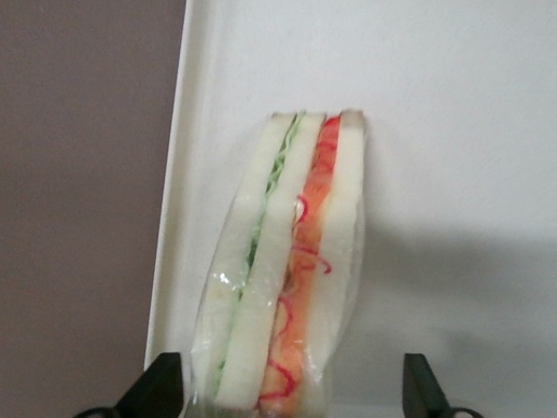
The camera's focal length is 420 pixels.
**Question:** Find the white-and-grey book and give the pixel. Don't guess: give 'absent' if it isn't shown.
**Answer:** absent

**Question:** Where in the image do you see the sandwich, and how far from the camera (in cm)? Don't guess: give 'absent' if it isn't shown.
**Answer:** (287, 278), 14 centimeters

